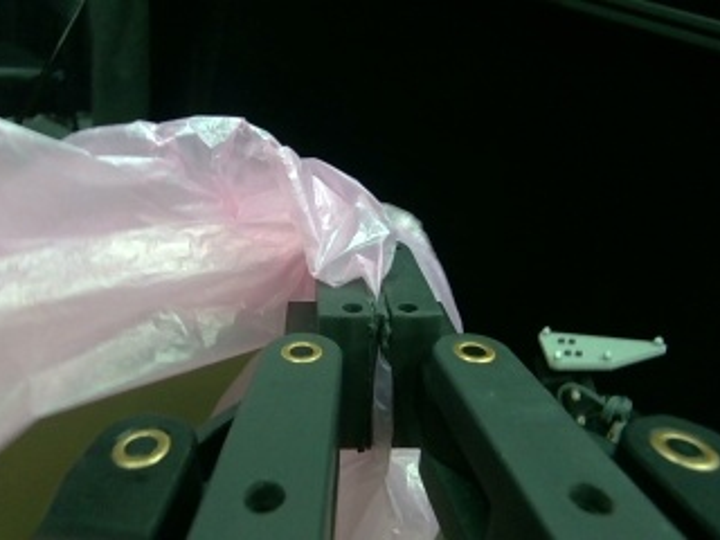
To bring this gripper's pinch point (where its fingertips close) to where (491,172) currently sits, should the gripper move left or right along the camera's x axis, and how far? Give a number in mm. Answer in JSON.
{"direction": "right", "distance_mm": 255}

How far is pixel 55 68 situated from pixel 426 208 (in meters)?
1.45

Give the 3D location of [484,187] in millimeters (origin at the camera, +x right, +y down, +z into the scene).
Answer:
(246, -164, 996)

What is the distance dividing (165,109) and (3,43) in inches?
35.98

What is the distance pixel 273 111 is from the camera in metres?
1.18

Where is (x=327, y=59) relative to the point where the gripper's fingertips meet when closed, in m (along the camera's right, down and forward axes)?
(-0.073, -0.464, 0.956)

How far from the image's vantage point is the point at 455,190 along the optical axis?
102.7 centimetres

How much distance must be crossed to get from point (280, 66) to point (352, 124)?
0.770 feet

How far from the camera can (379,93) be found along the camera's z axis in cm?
103.6

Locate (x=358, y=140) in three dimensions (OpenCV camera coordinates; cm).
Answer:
(-0.4, -28.9, 109.4)

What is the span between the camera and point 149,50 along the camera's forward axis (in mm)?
1290

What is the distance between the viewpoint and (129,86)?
4.272 feet

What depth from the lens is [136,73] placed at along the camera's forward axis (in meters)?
1.29

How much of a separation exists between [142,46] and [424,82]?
2.627ft

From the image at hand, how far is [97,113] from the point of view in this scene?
1.34m

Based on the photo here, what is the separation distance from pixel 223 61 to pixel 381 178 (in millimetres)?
520

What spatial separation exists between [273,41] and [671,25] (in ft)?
2.53

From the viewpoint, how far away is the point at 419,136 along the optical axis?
1.02 m

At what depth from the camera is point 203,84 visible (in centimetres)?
125.6

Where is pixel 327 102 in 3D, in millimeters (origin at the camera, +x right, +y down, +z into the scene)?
(-75, -380, 1102)
